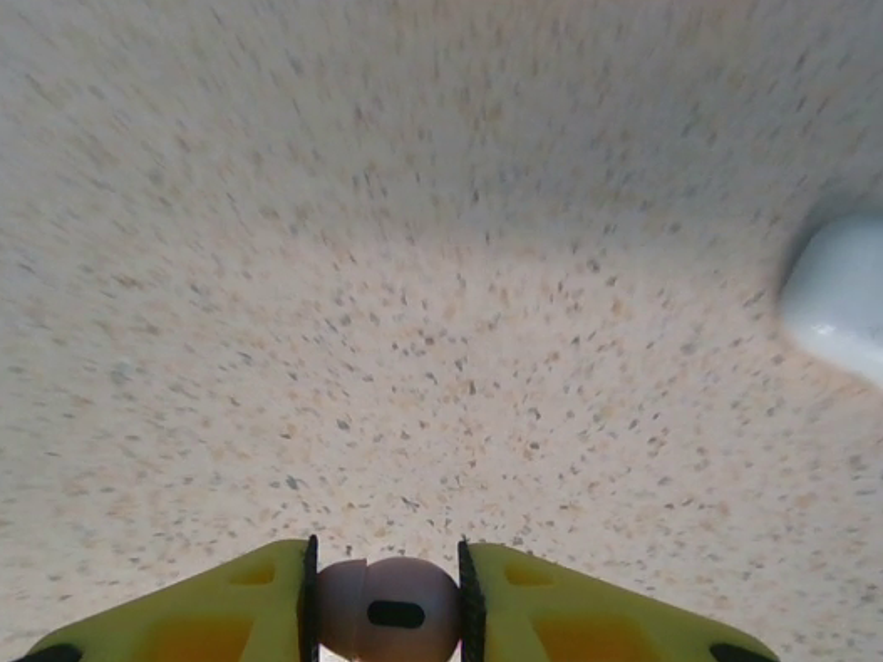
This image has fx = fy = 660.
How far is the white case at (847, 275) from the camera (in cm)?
19.7
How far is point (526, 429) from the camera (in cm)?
21.5
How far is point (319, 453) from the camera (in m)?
0.222
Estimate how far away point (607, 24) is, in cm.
21.6
